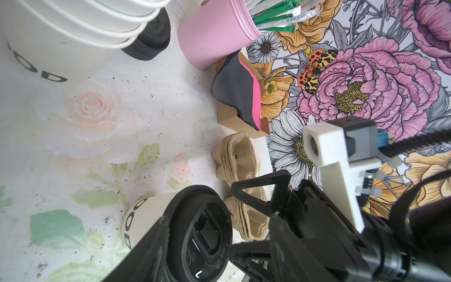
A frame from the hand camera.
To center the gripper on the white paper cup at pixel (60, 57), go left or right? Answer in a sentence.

I'm going with left.

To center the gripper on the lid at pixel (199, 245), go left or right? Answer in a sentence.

I'm going with left.

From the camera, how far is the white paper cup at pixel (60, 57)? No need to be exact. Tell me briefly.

Roughly 0.14 m.

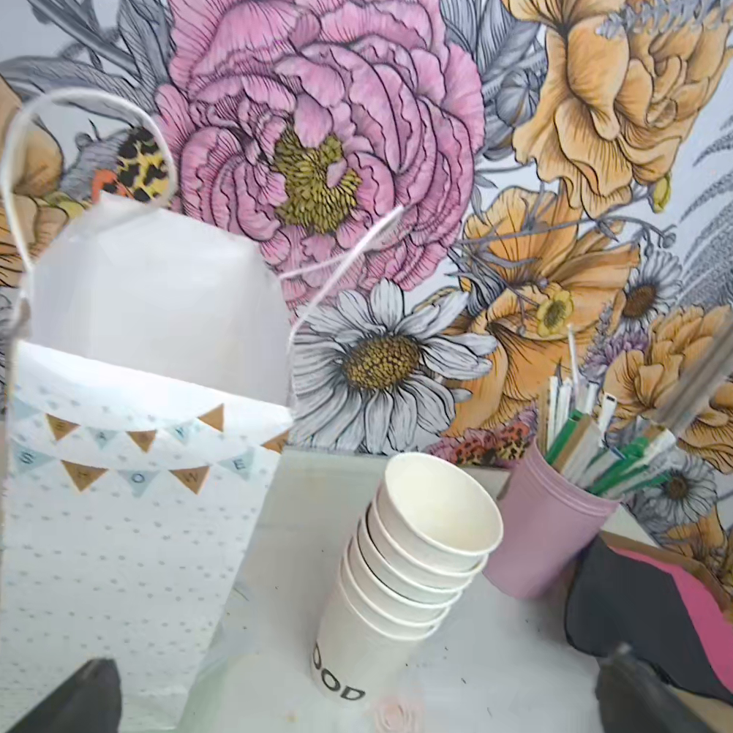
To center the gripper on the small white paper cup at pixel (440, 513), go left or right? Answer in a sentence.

I'm going with right.

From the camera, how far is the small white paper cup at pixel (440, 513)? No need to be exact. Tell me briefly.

Roughly 0.38 m.

